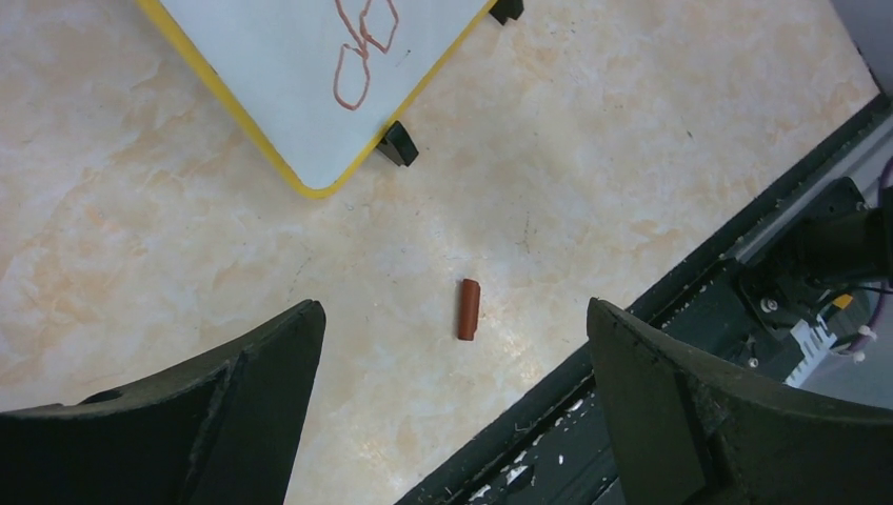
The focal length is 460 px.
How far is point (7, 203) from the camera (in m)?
0.246
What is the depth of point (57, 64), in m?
0.262
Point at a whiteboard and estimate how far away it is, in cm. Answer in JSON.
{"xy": [320, 63], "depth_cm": 22.7}
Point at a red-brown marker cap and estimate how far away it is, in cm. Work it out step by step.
Location: (470, 305)
Edge pixels: (466, 340), (471, 280)
Span in the image = sqrt((471 - 466)^2 + (340 - 280)^2) = 60 px
Actual span: about 4.1 cm
Depth = focal length * actual span / span in the image = 460 * 4.1 / 60 = 31.4 cm
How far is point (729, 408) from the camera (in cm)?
7.2
